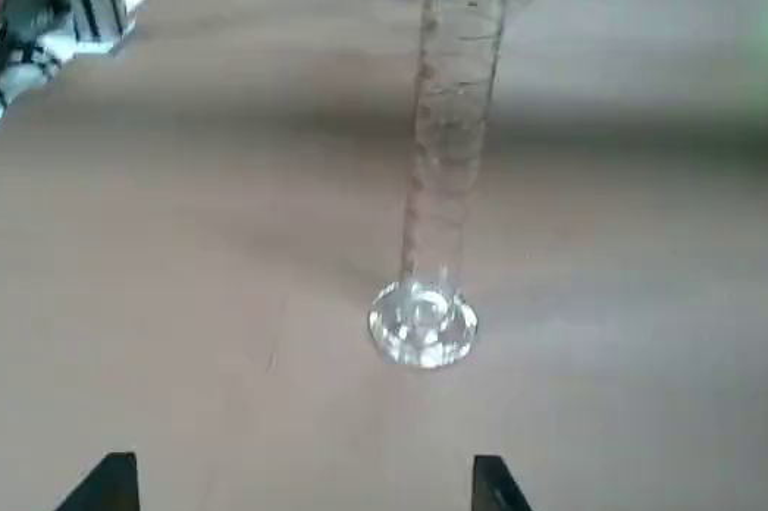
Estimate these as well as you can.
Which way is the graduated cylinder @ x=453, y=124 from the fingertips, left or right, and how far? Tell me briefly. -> It's 0.052 m to the right.
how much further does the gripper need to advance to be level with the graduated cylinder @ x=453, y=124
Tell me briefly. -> 0.085 m ahead.
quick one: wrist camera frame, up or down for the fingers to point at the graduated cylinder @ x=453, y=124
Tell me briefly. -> Move the hand up.
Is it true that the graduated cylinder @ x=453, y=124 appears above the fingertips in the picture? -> Yes.
